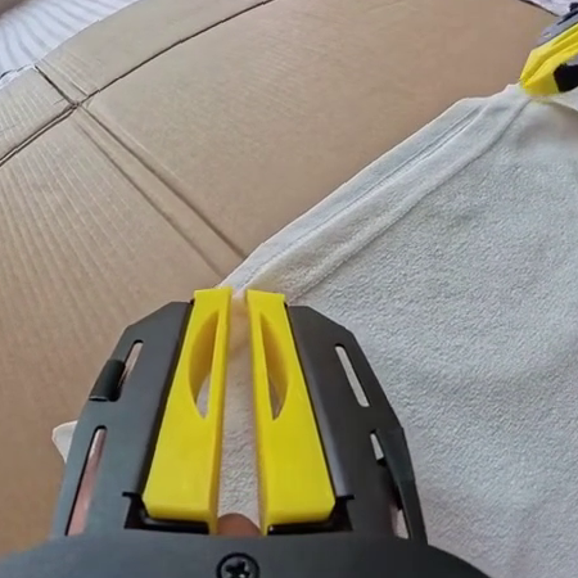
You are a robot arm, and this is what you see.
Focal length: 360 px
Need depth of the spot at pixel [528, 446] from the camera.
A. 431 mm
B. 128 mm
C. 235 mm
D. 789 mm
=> C.
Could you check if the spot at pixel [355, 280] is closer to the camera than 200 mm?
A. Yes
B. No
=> B.
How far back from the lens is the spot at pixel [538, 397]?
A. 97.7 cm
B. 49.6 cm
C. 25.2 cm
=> C.
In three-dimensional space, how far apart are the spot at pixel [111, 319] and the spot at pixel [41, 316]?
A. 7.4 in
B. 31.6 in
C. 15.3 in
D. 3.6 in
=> D.
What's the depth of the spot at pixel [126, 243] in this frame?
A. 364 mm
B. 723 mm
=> A.
